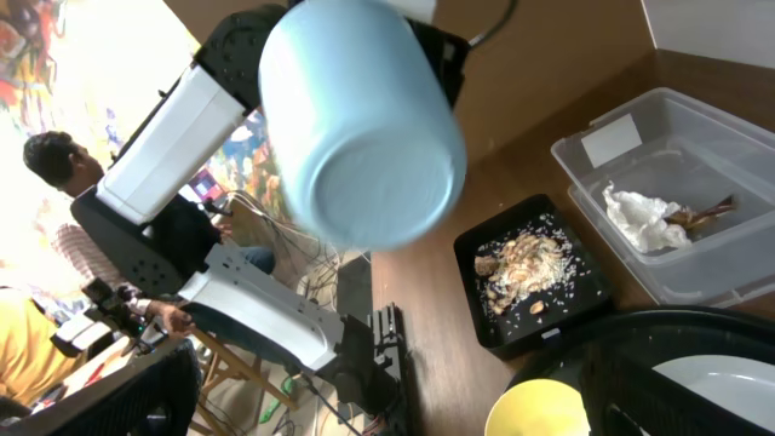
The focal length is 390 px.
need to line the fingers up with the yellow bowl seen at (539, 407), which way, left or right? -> Right.
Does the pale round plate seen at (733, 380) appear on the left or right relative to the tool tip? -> Right.
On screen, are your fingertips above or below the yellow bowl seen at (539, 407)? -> Above.
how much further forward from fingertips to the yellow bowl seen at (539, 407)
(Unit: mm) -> 239 mm.
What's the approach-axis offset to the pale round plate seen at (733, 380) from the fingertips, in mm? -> 203 mm.
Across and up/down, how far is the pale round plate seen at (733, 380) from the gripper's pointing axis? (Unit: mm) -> Right: 330 mm, down: 224 mm.
